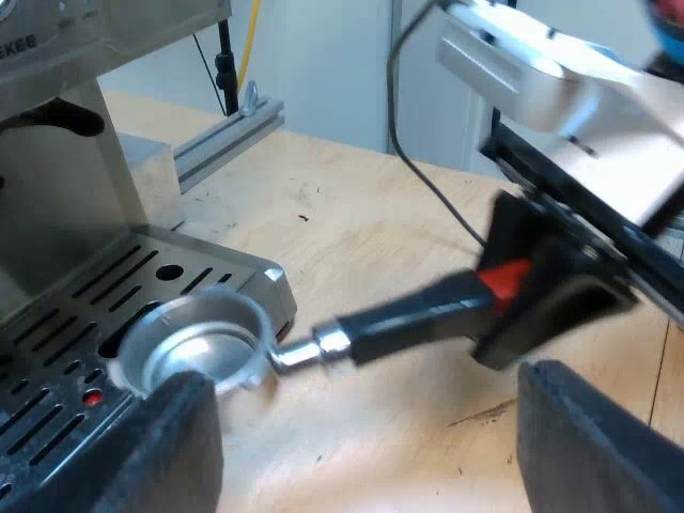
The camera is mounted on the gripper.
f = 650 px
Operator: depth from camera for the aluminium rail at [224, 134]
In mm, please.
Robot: 705 millimeters
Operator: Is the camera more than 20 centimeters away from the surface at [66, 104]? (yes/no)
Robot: yes
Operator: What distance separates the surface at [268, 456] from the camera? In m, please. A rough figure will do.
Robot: 0.40 meters
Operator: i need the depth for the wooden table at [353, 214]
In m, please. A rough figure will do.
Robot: 0.62 meters
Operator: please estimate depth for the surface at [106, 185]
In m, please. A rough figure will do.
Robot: 0.46 meters
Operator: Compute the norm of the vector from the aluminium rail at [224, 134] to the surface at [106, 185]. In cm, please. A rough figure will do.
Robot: 26 centimeters
